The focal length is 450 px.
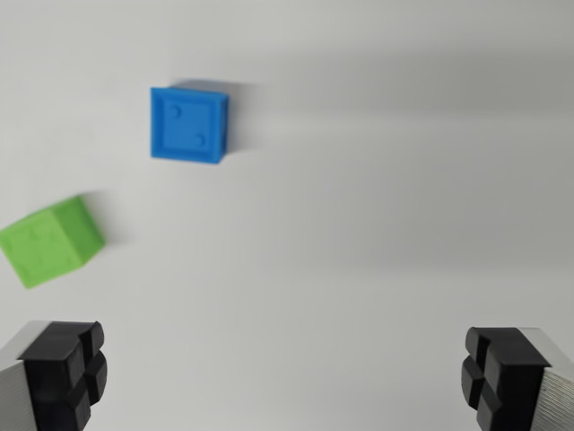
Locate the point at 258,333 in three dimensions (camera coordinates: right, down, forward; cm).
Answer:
(-3.5, 11.7, 45.7)

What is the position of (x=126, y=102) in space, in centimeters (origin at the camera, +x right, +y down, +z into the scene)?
(-14.5, -10.0, 39.9)

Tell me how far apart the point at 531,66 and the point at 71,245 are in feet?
1.381

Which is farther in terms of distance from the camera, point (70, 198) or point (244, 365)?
point (244, 365)

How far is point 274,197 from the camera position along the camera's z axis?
0.423 metres

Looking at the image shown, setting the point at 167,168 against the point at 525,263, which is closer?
the point at 167,168

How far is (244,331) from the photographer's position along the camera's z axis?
45.6cm

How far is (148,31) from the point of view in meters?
0.385

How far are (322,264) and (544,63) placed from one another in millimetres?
266

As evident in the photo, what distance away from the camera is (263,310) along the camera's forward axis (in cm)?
45.1

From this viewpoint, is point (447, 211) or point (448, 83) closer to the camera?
point (448, 83)

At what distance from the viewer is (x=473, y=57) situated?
0.396 meters

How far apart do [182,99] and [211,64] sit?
2.31 inches

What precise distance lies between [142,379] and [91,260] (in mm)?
133

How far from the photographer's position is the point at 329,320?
455 mm

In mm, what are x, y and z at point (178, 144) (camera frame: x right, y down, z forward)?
(-91, -58, 362)

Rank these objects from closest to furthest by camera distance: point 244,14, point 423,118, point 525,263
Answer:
point 244,14, point 423,118, point 525,263

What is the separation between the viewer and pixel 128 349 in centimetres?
45.8

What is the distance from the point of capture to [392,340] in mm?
463

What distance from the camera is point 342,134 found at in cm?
41.0

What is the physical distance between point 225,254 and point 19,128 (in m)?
0.212

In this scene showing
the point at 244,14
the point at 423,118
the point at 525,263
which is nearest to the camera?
the point at 244,14

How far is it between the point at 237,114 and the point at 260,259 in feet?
0.450
